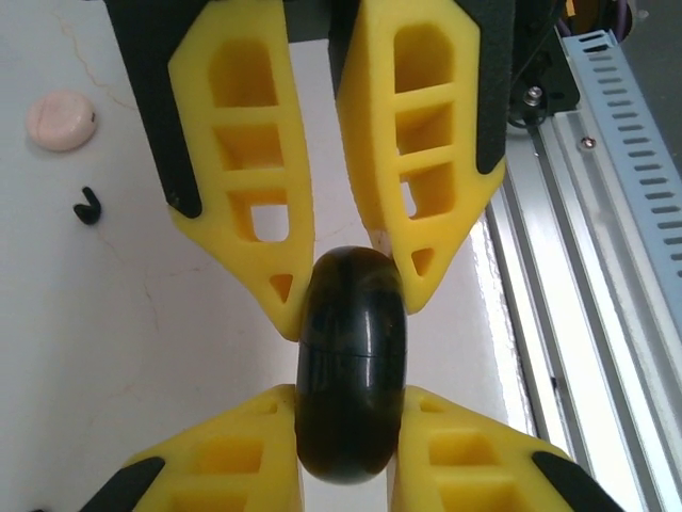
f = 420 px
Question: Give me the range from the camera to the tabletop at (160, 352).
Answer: Roughly 10.1 inches from the viewpoint.

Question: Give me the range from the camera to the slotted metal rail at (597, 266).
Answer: Roughly 10.2 inches from the viewpoint.

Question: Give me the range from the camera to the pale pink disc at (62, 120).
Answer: Roughly 12.0 inches from the viewpoint.

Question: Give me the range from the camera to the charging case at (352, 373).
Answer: Roughly 2.7 inches from the viewpoint.

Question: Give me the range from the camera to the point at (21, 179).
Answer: Roughly 12.2 inches from the viewpoint.

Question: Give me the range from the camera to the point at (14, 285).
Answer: Roughly 11.0 inches from the viewpoint.

